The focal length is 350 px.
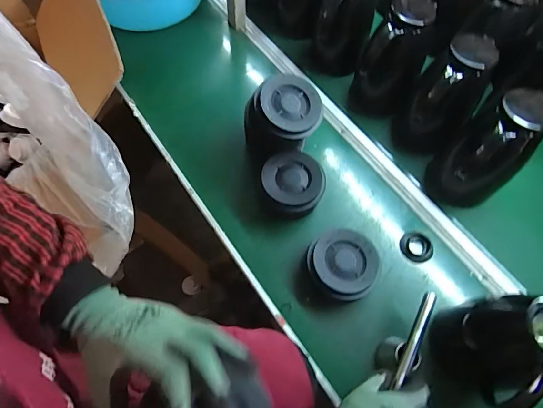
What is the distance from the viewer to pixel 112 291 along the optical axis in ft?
1.24

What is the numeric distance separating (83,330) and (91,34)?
803 mm

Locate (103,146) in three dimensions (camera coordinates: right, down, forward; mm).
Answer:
(-304, -104, 643)

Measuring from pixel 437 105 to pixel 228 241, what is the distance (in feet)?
1.48

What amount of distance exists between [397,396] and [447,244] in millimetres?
310

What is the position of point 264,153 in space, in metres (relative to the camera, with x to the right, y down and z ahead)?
(-0.015, -0.107, 0.749)

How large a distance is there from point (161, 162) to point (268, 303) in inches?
45.70

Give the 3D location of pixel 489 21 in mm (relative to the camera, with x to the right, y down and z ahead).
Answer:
(397, -332, 646)

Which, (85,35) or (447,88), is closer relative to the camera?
(447,88)

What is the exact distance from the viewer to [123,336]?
1.055 ft

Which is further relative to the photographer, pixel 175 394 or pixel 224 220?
pixel 224 220

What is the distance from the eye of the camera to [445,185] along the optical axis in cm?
66.1

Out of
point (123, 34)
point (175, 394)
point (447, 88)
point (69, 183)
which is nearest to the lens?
point (175, 394)

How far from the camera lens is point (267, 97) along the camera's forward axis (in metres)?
0.62

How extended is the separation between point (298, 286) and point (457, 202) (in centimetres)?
35.5

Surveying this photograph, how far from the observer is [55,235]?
1.216 feet

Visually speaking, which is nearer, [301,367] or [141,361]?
[141,361]

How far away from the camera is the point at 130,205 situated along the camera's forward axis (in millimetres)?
680

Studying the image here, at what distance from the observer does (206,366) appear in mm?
316

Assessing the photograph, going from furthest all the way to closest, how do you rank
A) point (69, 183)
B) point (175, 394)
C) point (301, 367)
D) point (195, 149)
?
1. point (195, 149)
2. point (69, 183)
3. point (301, 367)
4. point (175, 394)

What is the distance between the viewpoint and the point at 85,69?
3.037 ft

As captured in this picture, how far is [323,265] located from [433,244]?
0.22 m

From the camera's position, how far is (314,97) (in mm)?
656
